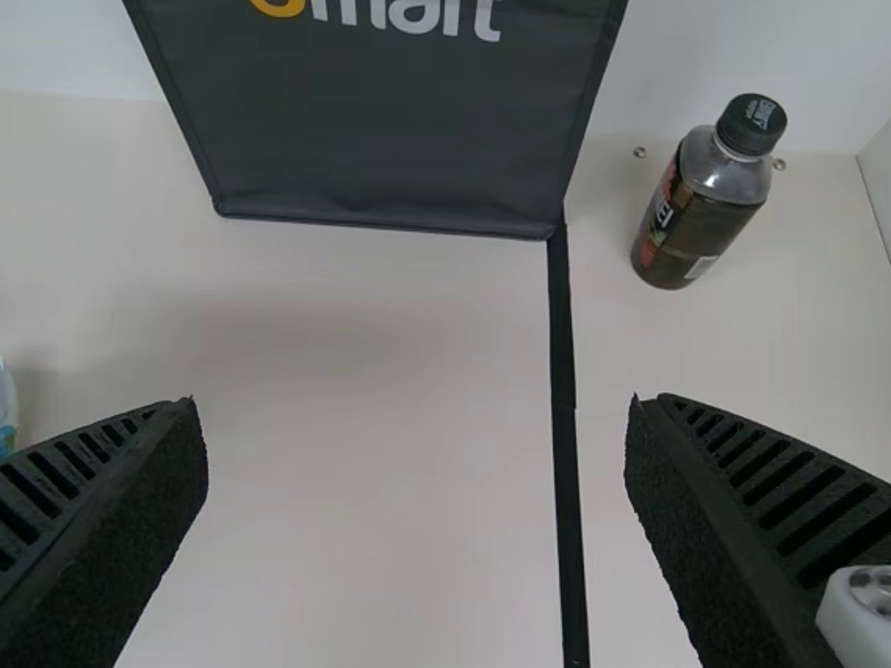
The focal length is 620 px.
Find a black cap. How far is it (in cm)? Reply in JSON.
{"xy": [752, 121], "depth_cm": 39.6}
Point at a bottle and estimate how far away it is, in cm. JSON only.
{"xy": [717, 179], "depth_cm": 42.4}
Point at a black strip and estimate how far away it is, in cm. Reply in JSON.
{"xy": [561, 327], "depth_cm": 50.5}
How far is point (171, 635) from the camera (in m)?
0.387
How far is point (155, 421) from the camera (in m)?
0.101
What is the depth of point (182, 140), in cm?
56.6
